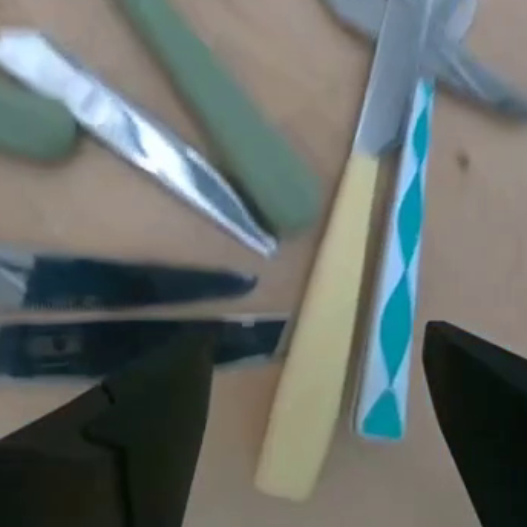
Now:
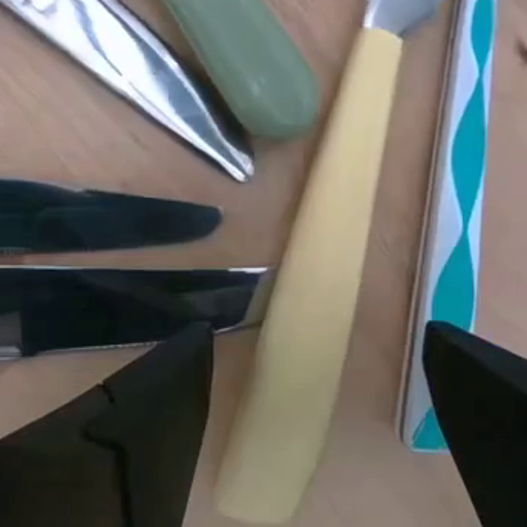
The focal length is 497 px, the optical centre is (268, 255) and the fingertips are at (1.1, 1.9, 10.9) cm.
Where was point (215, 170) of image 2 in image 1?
[251, 250]
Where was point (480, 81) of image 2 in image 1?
[418, 172]
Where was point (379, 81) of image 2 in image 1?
[361, 187]
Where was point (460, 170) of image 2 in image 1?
[403, 236]
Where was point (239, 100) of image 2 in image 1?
[267, 204]
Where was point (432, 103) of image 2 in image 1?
[386, 191]
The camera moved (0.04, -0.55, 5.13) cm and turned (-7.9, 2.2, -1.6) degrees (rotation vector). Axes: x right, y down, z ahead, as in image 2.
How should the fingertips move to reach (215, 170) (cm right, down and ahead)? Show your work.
Same point in image 1: (251, 250)
Lens distortion: small
Without the rotation = (251, 250) rotated by (7.9, -2.2, 1.6) degrees = (233, 180)
Parallax in x = 233 − 215 = 18 px
Pixels from centre = 233 − 268 = -35 px
Depth = (focal length × move right − pixels from centre × move ahead) ÷ parallax = (497 × 0.04 − (-35) × 5.13) ÷ 18 = (19.88 − (-179.55)) ÷ 18 = 199.43 ÷ 18 = 11.1 cm
Right of the camera = (x − centre x) × depth ÷ focal length = (215 − 268) × 11.1 ÷ 497 = -1.2 cm
Down from the camera = (y − centre y) × depth ÷ focal length = (170 − 255) × 11.1 ÷ 497 = -1.9 cm
Offset = (right, down, depth) − fingertips = (-1.2, -1.9, 11.1) − (1.1, 1.9, 10.9) = (-2.3, -3.8, 0.2) cm
Is that point where the fingertips would close? no
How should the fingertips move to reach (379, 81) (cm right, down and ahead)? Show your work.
Same point in image 1: (361, 187)
Lens distortion: small
Without the rotation = (361, 187) rotated by (7.9, -2.2, 1.6) degrees = (347, 119)
Parallax in y = 119 − 81 = 38 px
Pixels from centre = 119 − 255 = -136 px
Depth = (focal length × move down − pixels from centre × move ahead) ÷ parallax = (497 × (-0.55) − (-136) × 5.13) ÷ 38 = (-273.35 − (-697.68)) ÷ 38 = 424.33 ÷ 38 = 11.2 cm
Right of the camera = (x − centre x) × depth ÷ focal length = (379 − 268) × 11.2 ÷ 497 = 2.5 cm
Down from the camera = (y − centre y) × depth ÷ focal length = (81 − 255) × 11.2 ÷ 497 = -3.9 cm
Offset = (right, down, depth) − fingertips = (2.5, -3.9, 11.2) − (1.1, 1.9, 10.9) = (1.4, -5.8, 0.3) cm
Is that point where the fingertips would close? no
